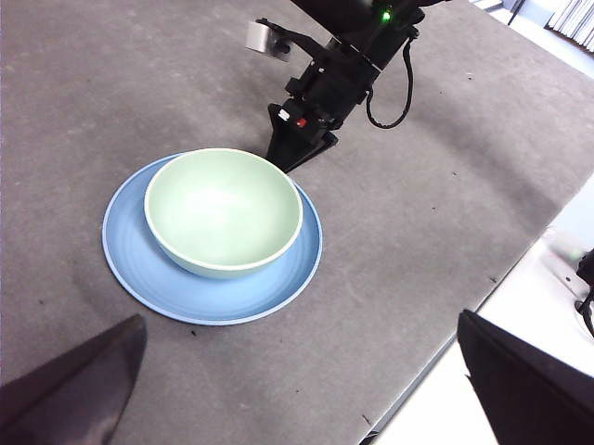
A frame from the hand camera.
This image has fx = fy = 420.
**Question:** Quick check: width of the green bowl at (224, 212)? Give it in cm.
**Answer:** 13.7 cm or so.

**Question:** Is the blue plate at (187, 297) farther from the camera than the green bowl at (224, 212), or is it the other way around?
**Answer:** The green bowl.

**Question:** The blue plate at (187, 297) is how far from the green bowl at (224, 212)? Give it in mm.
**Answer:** Around 100 mm, point to point.

